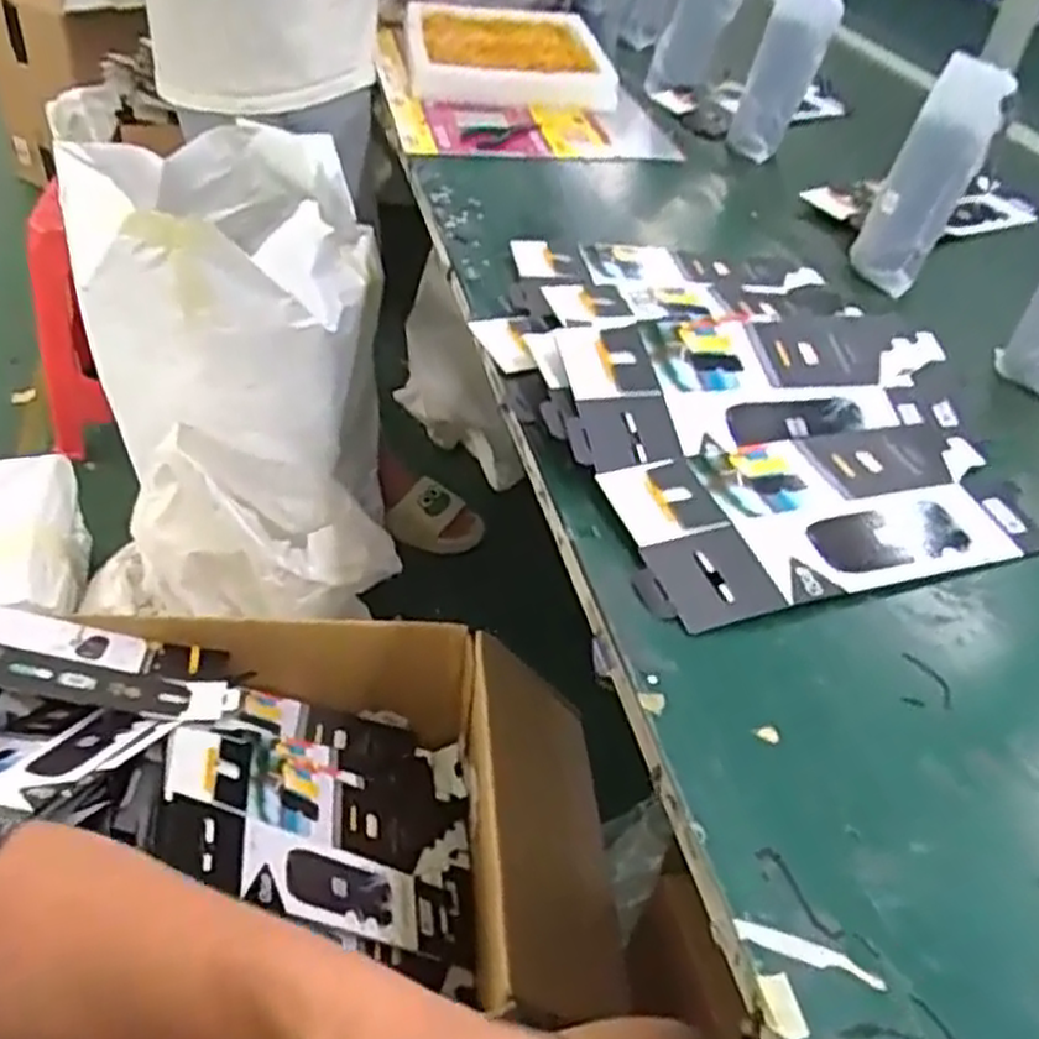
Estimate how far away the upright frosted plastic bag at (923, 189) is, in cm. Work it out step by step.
Edge pixels: (989, 62), (876, 286)
True size ≈ 25.3 cm
Apparent size = √((989 − 876)² + (286 − 62)²) = 251 px
Focal length ≈ 920 px
Depth = focal length × true size / apparent size = 920 × 25.3 / 251 = 92.7 cm
